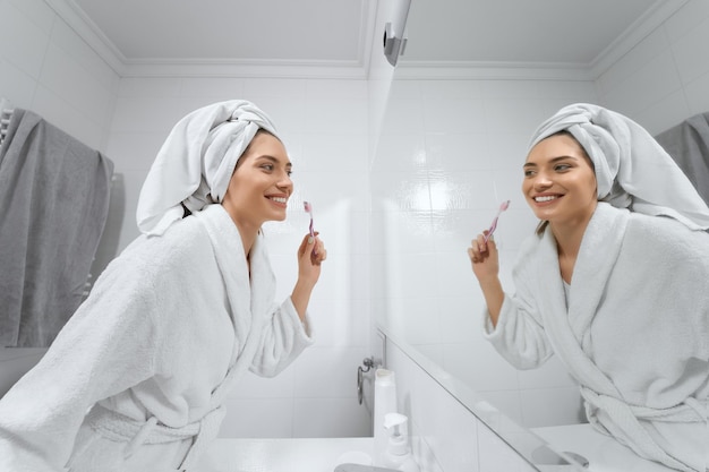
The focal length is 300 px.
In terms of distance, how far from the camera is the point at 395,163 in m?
0.95

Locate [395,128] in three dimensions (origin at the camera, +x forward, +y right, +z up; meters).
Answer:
(0.96, 0.13, 0.34)

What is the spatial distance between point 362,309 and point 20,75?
1.80 metres

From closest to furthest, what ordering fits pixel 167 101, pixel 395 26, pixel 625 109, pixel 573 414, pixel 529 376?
pixel 625 109, pixel 573 414, pixel 529 376, pixel 395 26, pixel 167 101

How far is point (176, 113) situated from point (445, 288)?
1812mm

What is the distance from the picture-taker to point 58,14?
54.9 inches

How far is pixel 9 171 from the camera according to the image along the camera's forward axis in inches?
44.1

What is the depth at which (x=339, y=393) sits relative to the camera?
1.42 metres

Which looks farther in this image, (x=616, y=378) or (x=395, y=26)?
(x=395, y=26)

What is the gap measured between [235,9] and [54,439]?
5.64 ft

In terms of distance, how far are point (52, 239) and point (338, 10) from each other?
63.4 inches

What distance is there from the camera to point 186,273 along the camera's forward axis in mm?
587

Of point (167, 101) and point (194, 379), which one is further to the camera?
point (167, 101)

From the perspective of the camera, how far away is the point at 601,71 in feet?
0.74

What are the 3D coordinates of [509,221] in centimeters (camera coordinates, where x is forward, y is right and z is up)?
(34, 18, 2)

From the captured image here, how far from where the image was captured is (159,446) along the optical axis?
0.62 m

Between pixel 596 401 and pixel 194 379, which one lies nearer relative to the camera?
pixel 596 401

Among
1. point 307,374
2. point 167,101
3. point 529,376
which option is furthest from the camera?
point 167,101

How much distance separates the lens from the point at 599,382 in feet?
0.74

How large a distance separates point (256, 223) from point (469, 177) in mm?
556

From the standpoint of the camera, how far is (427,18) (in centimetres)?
62

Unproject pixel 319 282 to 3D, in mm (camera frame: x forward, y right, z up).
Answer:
(1520, -175, -235)

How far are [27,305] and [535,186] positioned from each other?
1662 millimetres
